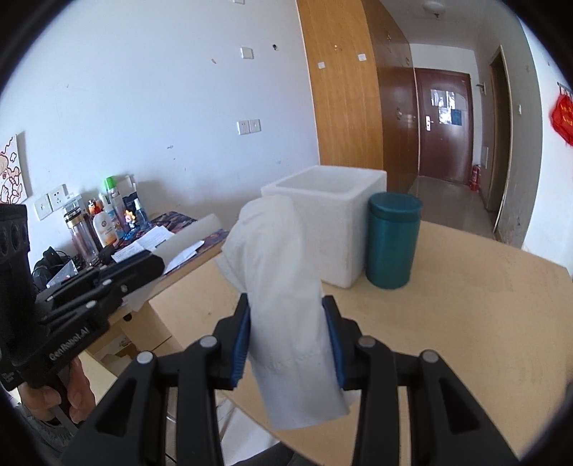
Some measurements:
the spot at pixel (351, 60) observed depth: 117.7 centimetres.
camera range to the spot at pixel (139, 136): 73.9 centimetres.
proximity winner the spot at pixel (408, 243) vs the spot at pixel (258, 129): The spot at pixel (408, 243).
range to the spot at pixel (466, 271): 32.8 centimetres.
the spot at pixel (438, 103) depth: 243.7 centimetres.
